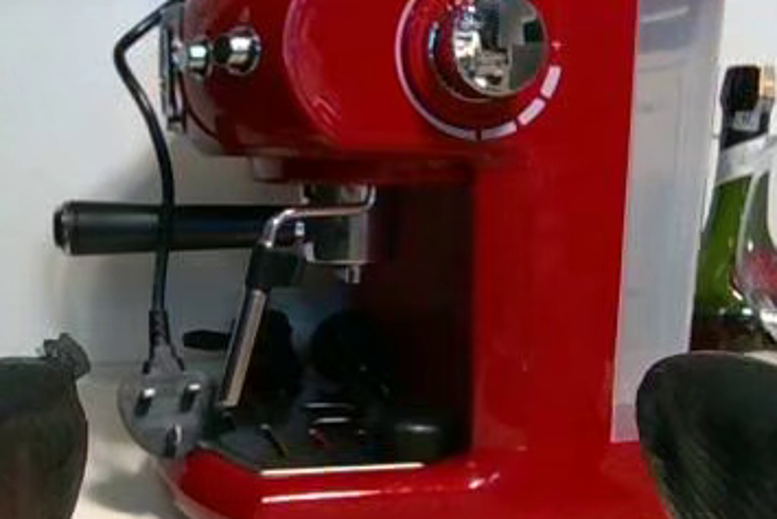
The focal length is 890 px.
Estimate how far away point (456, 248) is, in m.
0.384
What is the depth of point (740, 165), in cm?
52.1
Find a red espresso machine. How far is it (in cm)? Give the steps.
Location: (443, 215)
Opposite edges: (56, 212), (692, 276)
Apparent size = √((692 - 56)² + (276 - 212)²) = 639 px
Real size ≈ 29.2 cm
Depth = focal length × real size / apparent size = 890 × 29.2 / 639 = 40.7 cm
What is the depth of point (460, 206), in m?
0.377
